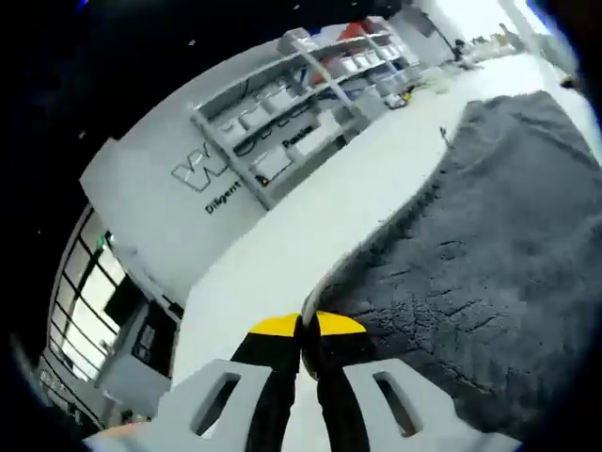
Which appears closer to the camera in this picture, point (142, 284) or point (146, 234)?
point (142, 284)

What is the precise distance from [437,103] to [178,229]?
2.578 meters

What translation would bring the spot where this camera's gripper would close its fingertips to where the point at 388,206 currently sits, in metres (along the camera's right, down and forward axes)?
(0.140, -0.080, 0.182)

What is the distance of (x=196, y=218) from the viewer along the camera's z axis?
214.1cm

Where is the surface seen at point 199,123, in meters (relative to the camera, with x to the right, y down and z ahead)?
(-1.244, -1.199, 1.916)

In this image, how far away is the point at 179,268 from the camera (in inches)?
80.23

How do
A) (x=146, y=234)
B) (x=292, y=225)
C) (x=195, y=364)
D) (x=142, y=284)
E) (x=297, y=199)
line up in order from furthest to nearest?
(x=146, y=234) > (x=142, y=284) > (x=297, y=199) > (x=292, y=225) > (x=195, y=364)

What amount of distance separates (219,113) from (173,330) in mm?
2666

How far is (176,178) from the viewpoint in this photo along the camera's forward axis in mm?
1973

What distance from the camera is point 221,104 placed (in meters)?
1.848

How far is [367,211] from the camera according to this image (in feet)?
1.114

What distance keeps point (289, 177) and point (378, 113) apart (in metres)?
1.392

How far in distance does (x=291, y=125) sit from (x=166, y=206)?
190.7cm

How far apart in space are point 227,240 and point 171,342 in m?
1.427

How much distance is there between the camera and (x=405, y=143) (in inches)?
18.27

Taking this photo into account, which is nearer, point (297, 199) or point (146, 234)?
point (297, 199)

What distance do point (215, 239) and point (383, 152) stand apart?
222.6 cm

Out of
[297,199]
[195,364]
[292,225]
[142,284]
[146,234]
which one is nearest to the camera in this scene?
[195,364]

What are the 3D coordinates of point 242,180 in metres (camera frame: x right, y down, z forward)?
(-0.757, -0.540, 2.299)

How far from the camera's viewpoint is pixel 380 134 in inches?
27.39

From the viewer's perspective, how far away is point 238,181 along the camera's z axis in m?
2.292

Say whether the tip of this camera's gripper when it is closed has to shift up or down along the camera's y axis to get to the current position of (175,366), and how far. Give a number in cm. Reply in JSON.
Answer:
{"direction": "down", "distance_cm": 27.3}

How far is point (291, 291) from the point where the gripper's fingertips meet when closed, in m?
0.182

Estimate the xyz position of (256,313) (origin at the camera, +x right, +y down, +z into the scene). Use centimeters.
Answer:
(-8.1, 14.7, 30.6)

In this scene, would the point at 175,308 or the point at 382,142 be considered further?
the point at 175,308

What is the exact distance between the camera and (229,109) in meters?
2.106

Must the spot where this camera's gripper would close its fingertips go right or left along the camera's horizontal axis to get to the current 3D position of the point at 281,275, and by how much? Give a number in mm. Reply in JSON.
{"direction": "left", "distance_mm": 39}
